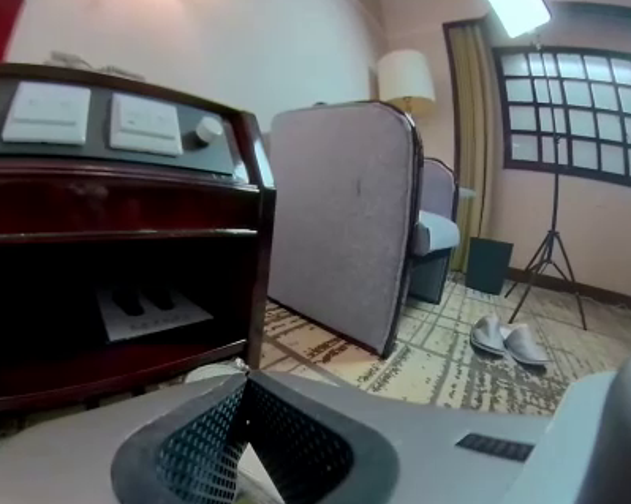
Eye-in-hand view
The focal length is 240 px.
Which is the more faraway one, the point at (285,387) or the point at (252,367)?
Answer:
point at (252,367)
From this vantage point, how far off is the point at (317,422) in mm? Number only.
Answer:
69
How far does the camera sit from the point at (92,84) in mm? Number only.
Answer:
172
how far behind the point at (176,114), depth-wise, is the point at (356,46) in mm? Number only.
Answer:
1304
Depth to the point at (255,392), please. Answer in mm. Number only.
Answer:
94
